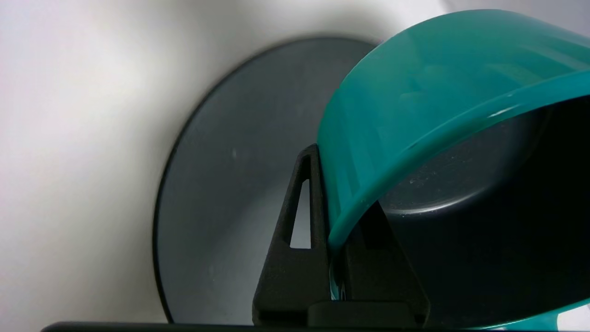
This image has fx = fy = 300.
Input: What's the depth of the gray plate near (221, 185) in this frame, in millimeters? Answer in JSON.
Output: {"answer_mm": 170}
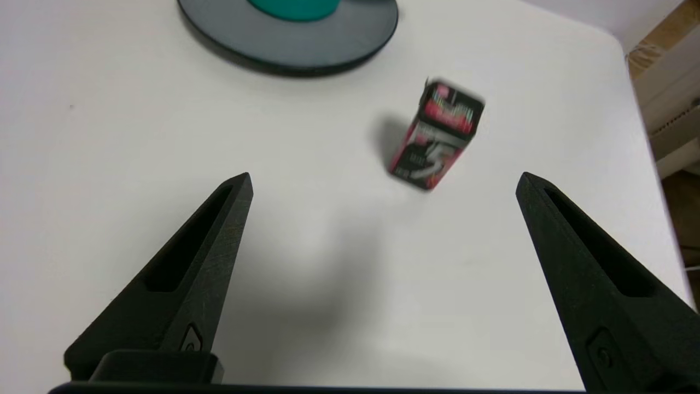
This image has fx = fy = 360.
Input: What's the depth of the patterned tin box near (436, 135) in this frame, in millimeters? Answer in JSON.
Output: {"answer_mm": 239}
